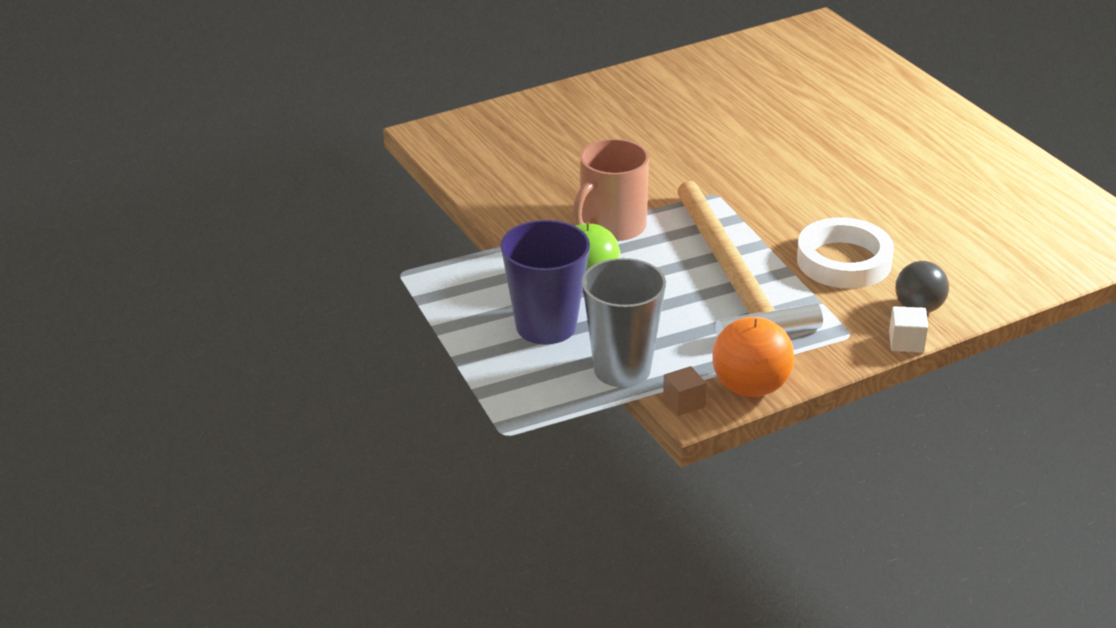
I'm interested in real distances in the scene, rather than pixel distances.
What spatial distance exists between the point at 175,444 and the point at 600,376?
47.60 inches

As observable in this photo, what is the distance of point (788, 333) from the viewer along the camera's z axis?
1819 millimetres

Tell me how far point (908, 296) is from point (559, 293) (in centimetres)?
37.2

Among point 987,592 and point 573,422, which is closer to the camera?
point 987,592

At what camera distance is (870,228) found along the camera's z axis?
6.374 feet

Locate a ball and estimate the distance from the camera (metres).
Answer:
(922,286), 1.815 metres

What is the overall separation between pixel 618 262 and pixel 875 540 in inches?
39.67

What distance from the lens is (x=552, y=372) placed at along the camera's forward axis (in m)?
1.774

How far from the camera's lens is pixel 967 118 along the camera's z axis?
2.186 meters

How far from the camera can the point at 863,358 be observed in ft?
5.876

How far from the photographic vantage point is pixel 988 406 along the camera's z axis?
282.7 cm

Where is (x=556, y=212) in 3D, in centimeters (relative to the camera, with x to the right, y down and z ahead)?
(-0.1, -11.8, 201.7)

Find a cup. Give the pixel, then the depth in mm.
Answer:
(545, 289), 1758 mm

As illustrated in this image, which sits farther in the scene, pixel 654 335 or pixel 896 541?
pixel 896 541

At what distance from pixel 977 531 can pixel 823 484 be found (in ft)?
0.792

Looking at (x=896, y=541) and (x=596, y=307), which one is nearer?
(x=596, y=307)

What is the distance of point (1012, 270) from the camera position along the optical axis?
191.6 cm

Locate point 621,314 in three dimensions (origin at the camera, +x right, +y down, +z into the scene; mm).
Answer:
(62, 0, 1686)

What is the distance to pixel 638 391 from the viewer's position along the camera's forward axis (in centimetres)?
174.8
